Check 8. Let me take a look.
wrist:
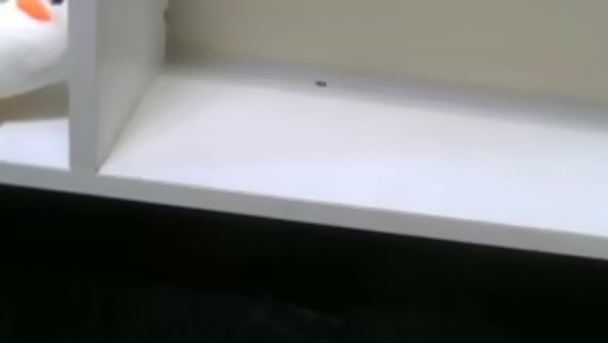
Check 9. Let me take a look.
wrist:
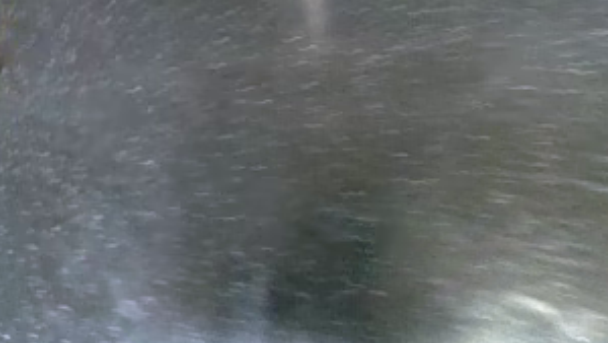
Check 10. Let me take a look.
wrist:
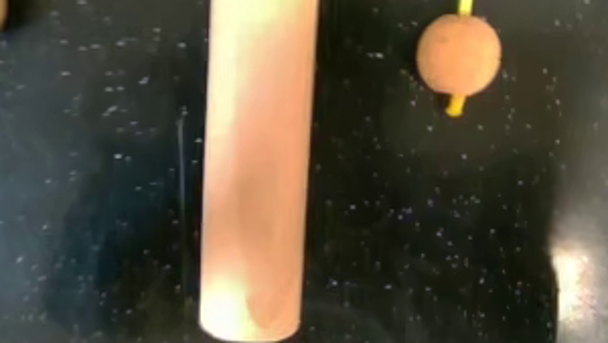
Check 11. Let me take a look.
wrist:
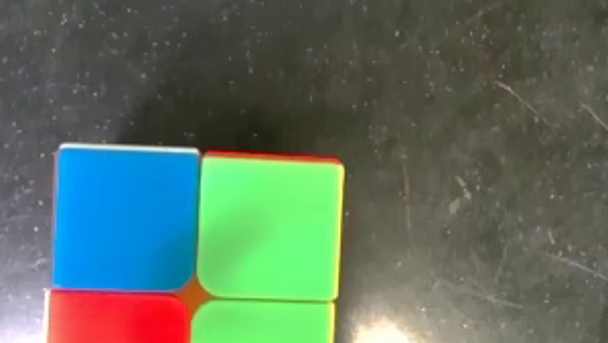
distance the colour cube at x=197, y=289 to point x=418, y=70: 8 centimetres
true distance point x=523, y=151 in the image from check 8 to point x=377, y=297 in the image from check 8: 12 centimetres
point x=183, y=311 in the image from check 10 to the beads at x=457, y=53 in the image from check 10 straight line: 6 centimetres
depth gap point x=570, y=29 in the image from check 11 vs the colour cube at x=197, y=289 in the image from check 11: 6 centimetres
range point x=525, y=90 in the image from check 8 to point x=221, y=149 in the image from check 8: 25 centimetres
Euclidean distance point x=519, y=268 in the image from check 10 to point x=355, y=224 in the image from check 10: 3 centimetres
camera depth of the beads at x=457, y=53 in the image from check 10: 9 centimetres
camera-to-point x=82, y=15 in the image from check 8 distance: 29 centimetres
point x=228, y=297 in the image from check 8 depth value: 39 centimetres
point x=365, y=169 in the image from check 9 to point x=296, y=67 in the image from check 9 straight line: 4 centimetres
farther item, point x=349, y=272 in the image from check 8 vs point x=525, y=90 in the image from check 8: point x=525, y=90 in the image from check 8
